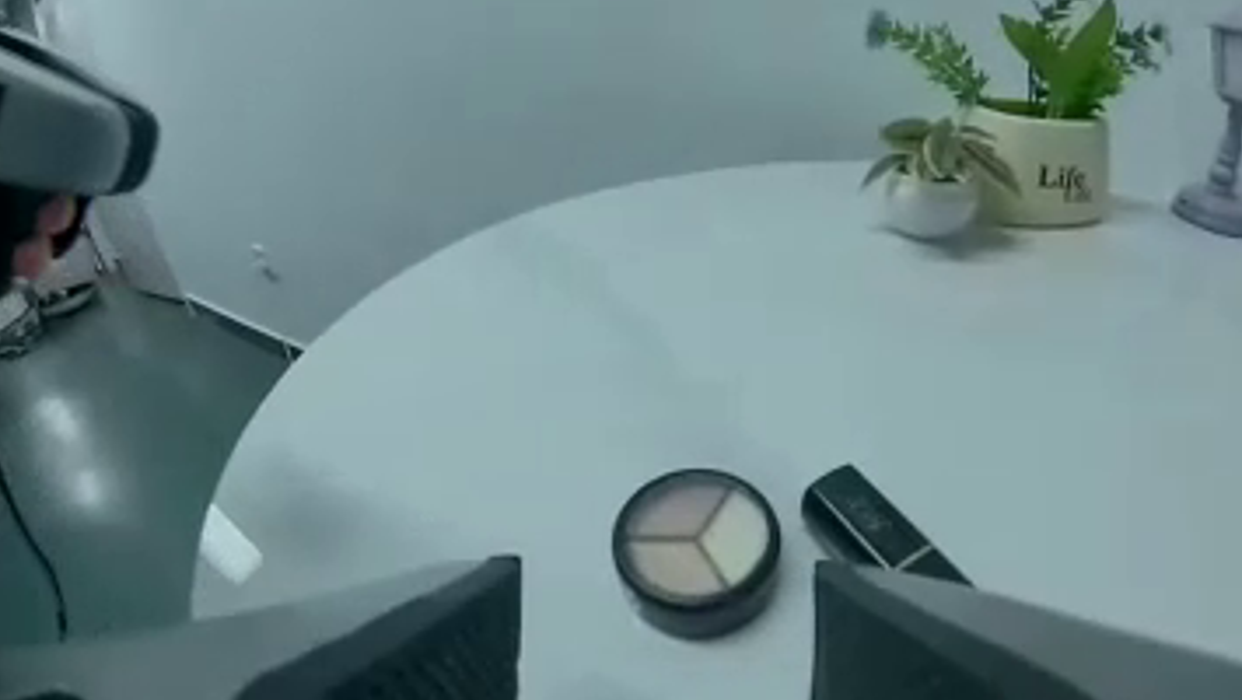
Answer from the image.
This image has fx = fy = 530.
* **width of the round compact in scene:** 4.7 centimetres.
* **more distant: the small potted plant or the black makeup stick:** The small potted plant.
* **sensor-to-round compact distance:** 14.4 centimetres.
